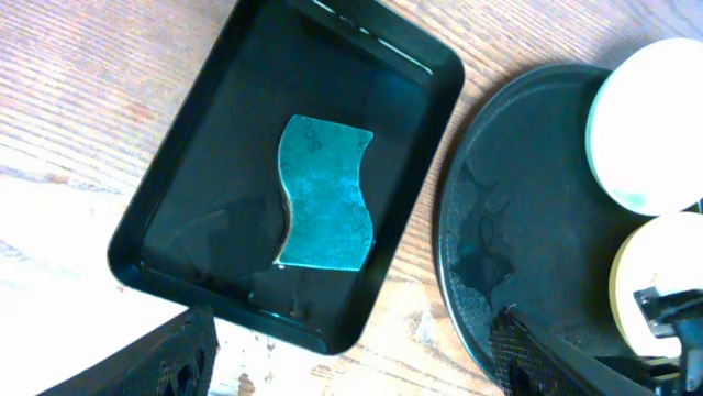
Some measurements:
Input: Estimate the extra distance from the camera to the spot at pixel (519, 98) compared with the spot at pixel (502, 328).
A: 13 cm B: 27 cm
Output: B
Input: The spot at pixel (114, 253): less than 13 cm from camera?
A: No B: Yes
Output: A
Input: Do you think the spot at pixel (597, 46) or the spot at pixel (74, 102) is closer to the camera?
A: the spot at pixel (597, 46) B: the spot at pixel (74, 102)
Output: B
Input: Less than 10 cm between the lens and the spot at pixel (380, 321)?
A: Yes B: No
Output: B
Input: Range to the spot at pixel (390, 136)?
A: 67 cm B: 137 cm C: 32 cm
Output: C
Input: Q: distance between the spot at pixel (380, 321) and the spot at pixel (114, 253)?
A: 22 cm B: 14 cm C: 34 cm
Output: A
Input: From the spot at pixel (597, 46), how far is the spot at pixel (519, 98)?
A: 6 cm B: 14 cm C: 9 cm D: 4 cm
Output: B
